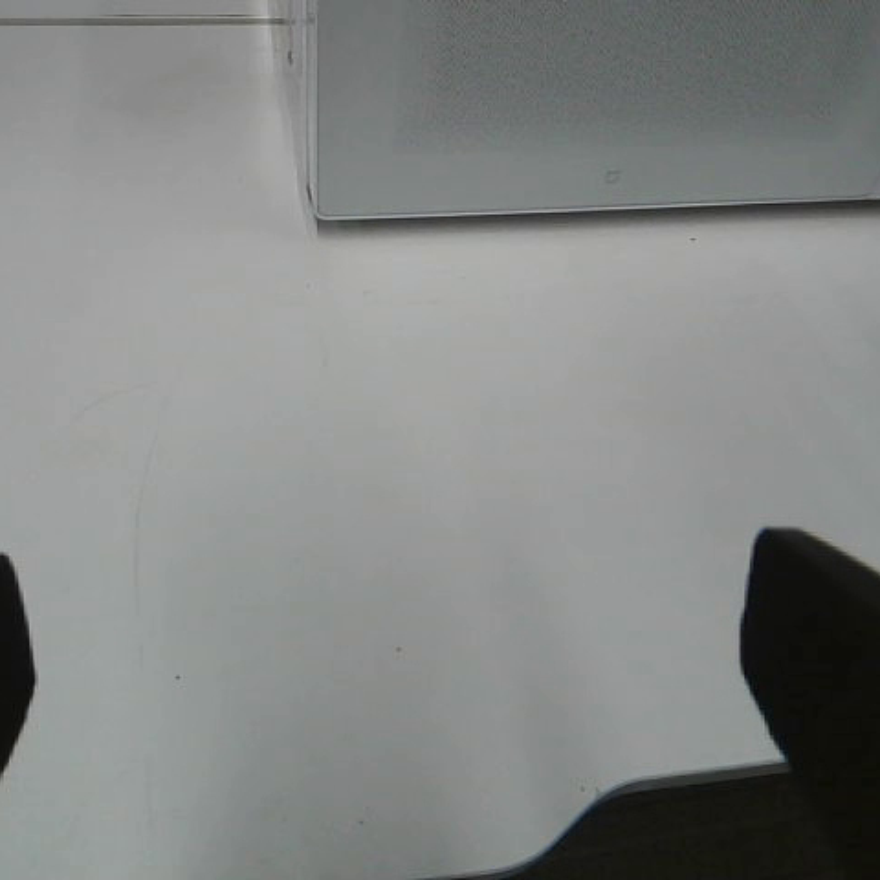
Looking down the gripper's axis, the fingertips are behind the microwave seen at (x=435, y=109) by 379 mm.
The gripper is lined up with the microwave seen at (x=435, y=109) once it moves 29 mm to the right and 47 mm up.
